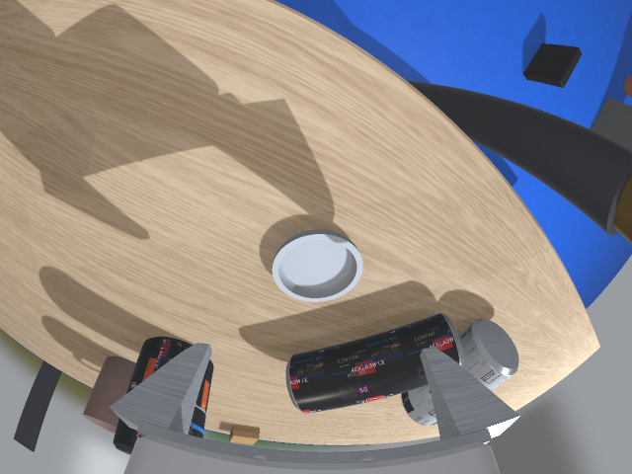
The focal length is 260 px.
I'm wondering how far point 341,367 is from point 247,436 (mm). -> 328 millimeters.
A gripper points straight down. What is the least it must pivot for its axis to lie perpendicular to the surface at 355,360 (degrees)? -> 84 deg.
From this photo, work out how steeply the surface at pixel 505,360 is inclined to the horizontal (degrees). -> 90 deg.
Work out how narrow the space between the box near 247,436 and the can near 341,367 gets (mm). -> 260 millimeters.
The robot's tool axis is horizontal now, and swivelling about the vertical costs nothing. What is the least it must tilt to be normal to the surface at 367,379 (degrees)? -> 41 deg.
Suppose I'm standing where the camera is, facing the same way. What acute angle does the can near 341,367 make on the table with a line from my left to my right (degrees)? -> 19 deg.
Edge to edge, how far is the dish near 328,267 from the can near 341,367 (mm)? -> 52 millimeters.
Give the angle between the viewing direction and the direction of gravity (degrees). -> 35 deg.
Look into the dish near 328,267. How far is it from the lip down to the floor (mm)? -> 7 millimeters.
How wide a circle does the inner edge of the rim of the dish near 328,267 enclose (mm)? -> 45 millimeters.
